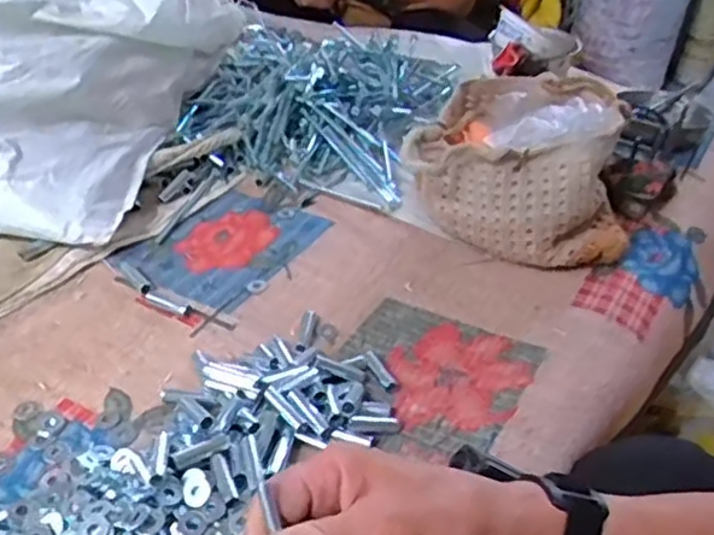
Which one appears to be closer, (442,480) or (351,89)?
(442,480)

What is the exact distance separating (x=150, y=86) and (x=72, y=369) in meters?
0.354

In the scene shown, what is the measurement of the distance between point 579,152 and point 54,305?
49.1 cm

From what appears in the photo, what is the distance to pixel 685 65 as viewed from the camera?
8.696ft

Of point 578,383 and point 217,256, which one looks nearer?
point 578,383

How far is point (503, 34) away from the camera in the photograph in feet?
3.374

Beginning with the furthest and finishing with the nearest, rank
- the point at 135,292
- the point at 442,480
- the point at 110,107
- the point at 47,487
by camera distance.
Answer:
the point at 110,107 → the point at 135,292 → the point at 47,487 → the point at 442,480

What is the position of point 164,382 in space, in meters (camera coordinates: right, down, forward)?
(-0.151, 0.091, 0.588)

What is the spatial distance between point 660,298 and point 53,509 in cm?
55.0

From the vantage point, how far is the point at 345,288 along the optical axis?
0.703m

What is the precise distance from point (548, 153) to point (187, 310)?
35.2 centimetres

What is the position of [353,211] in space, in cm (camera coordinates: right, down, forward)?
(-0.3, -5.9, 79.9)

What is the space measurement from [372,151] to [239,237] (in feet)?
0.650

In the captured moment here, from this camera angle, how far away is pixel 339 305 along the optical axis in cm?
68.6

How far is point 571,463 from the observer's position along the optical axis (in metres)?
0.540

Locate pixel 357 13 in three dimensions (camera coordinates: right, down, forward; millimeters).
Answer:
(1, -465, 1401)

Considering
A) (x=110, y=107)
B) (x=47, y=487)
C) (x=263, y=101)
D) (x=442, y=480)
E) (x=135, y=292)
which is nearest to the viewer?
(x=442, y=480)

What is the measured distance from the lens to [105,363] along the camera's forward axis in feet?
2.003

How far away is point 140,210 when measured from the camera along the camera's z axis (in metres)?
0.783

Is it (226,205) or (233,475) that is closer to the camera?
(233,475)

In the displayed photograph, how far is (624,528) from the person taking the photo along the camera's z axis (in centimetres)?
36.5

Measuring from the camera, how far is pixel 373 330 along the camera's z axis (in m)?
0.660

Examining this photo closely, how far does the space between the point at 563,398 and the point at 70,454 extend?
373 mm
